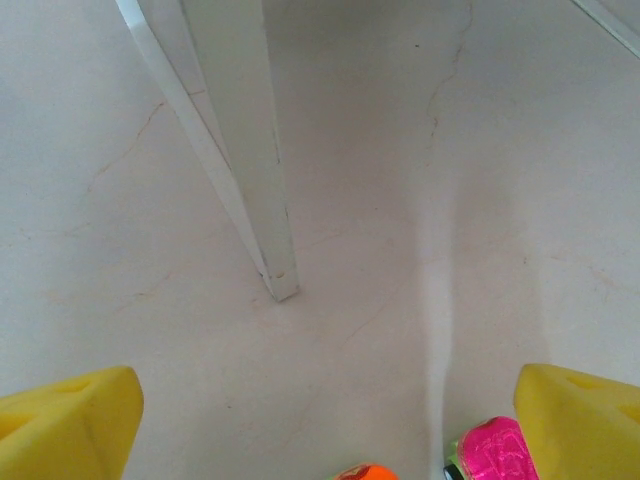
In the wrist camera image, pointing straight at the white shelf leg seen at column 245, row 170 requires the gripper to move up.
In the wrist camera image, pointing straight at the magenta-topped car seen at column 497, row 452 requires the gripper to move down.
In the photo, the magenta-topped car seen at column 497, row 452 is found to the right of the gripper.
